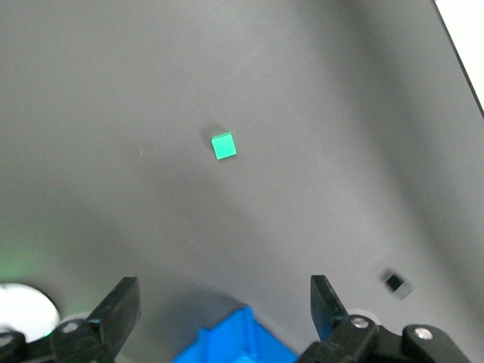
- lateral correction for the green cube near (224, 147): left
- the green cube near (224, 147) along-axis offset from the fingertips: 387 millimeters
